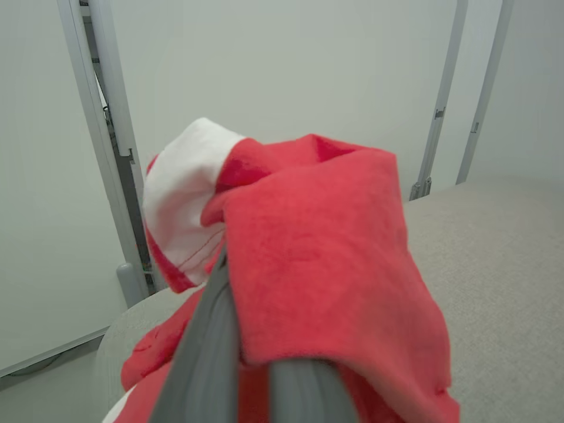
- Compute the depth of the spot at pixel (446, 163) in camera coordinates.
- The camera is 114.8 cm from the spot at pixel (446, 163).
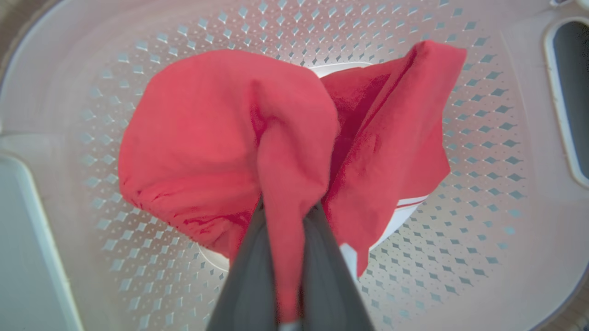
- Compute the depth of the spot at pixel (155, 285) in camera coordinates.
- The camera is 14.9 cm from the spot at pixel (155, 285).
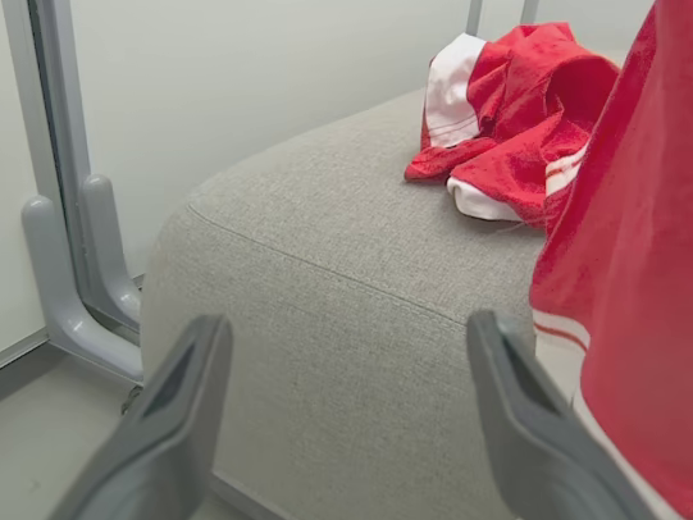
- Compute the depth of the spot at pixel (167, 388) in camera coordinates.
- The camera is 8.8 cm from the spot at pixel (167, 388).
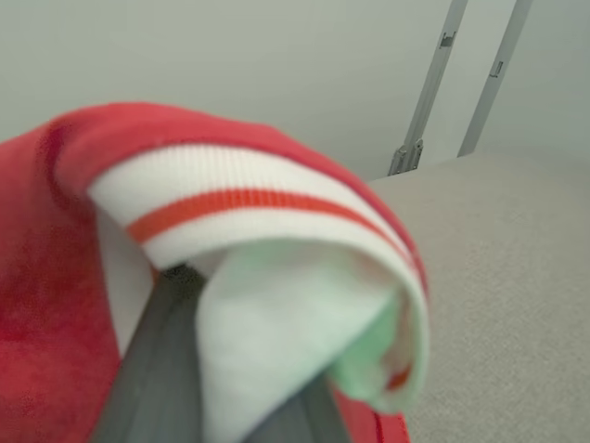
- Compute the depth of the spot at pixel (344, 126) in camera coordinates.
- The camera is 98.0 cm from the spot at pixel (344, 126).
